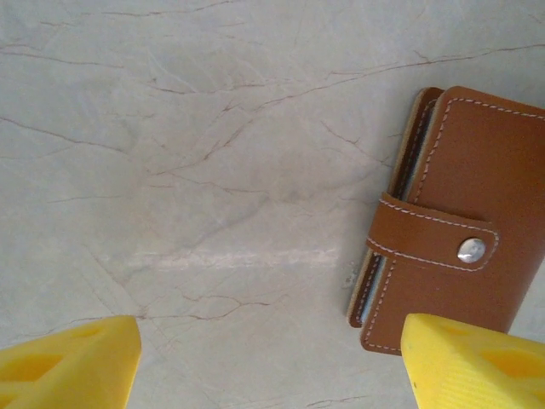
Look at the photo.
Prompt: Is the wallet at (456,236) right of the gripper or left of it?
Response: right

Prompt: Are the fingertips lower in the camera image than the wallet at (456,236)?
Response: yes

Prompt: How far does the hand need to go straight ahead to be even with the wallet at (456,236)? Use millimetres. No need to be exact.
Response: 35

